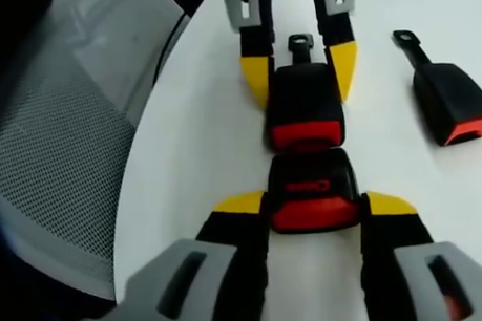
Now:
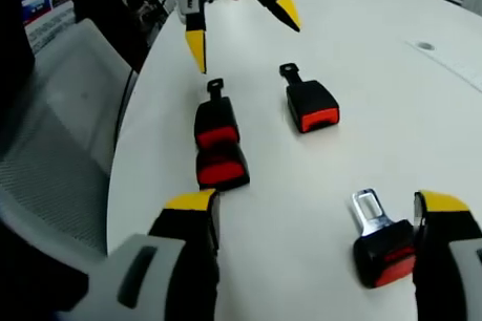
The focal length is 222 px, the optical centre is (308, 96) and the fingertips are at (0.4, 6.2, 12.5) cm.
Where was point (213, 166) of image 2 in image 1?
[306, 201]
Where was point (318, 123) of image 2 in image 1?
[467, 134]
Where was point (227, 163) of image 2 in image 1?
[328, 198]
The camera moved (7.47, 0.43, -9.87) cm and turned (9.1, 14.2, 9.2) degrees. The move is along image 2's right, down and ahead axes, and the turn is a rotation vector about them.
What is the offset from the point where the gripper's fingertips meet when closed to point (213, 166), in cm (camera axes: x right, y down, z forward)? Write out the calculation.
In image 1: (306, 201)
Lens distortion: large, but it mostly cancels out here
With the camera's turn undone = (306, 201) rotated by (-9.1, -14.2, -9.2) degrees = (269, 255)
Disparity in y = 255 - 166 = 89 px
Pixels from centre = 255 - 96 = 159 px
Depth = (focal length * move down - pixels from centre * move ahead) / disparity = (222 * 0.43 - 159 * (-9.87)) / 89 = (95.46 - (-1569.33)) / 89 = 1664.79 / 89 = 18.7 cm
Right of the camera ≈ -9.0 cm
Down from the camera ≈ 6.5 cm
From the fingertips = (right, down, depth) - fingertips = (-9.0, 6.5, 18.7) - (0.4, 6.2, 12.5) = (-9.4, 0.3, 6.2) cm
Would closing now pinch that exact spot? no
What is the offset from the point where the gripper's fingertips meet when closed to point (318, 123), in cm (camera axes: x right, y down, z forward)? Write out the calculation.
In image 1: (467, 134)
Lens distortion: too large to triangulate
Estimated depth ≈ 24.9 cm
Right of the camera = (x - centre x) * depth / focal length = (318 - 308) * 24.9 / 222 = 1.1 cm
Down from the camera = (y - centre y) * depth / focal length = (123 - 96) * 24.9 / 222 = 3.0 cm
From the fingertips = (right, down, depth) - fingertips = (1.1, 3.0, 24.9) - (0.4, 6.2, 12.5) = (0.7, -3.2, 12.4) cm
Would closing now pinch that exact spot? no
